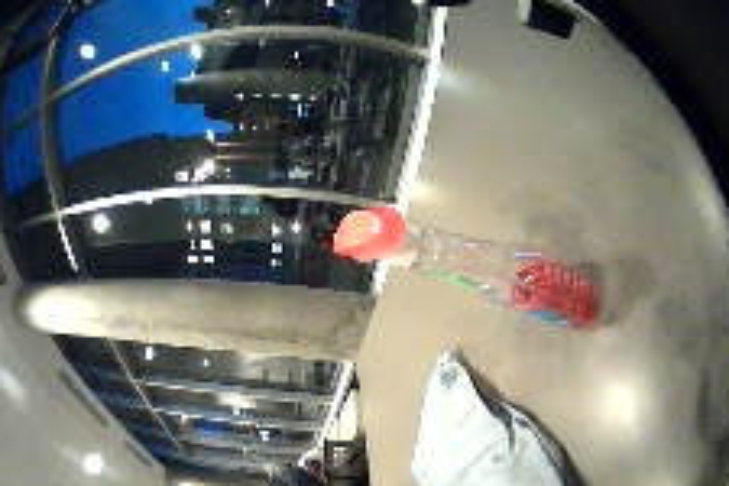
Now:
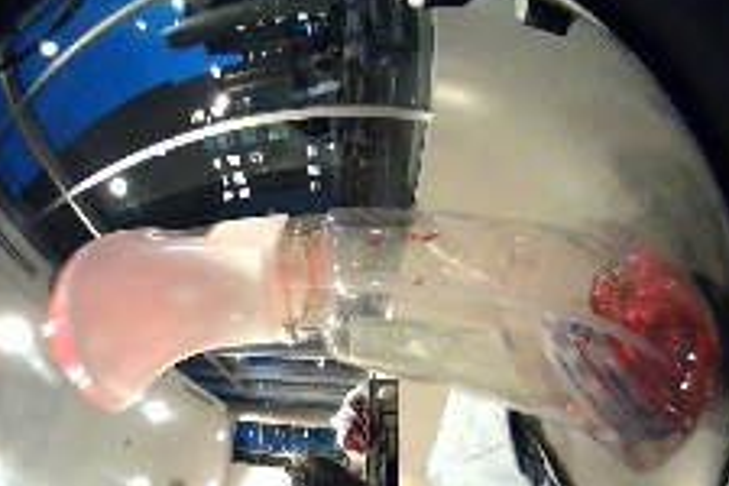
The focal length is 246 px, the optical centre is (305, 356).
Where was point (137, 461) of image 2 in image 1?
out of view
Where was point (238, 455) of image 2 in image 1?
out of view
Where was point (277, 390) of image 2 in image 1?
[220, 457]
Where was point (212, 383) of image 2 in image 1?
[154, 444]
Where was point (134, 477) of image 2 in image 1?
out of view
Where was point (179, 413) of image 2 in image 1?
[116, 469]
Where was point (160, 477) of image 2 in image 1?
out of view
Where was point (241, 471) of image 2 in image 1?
out of view
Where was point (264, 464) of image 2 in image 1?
out of view
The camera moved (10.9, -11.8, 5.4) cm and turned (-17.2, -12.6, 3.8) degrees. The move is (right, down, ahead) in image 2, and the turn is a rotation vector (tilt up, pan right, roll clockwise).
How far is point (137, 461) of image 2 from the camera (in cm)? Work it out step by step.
Same point in image 1: out of view, so can't triangulate
Depth ≈ 370.3 cm
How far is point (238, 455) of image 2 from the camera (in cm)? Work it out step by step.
Same point in image 1: out of view, so can't triangulate
Depth ≈ 721.8 cm
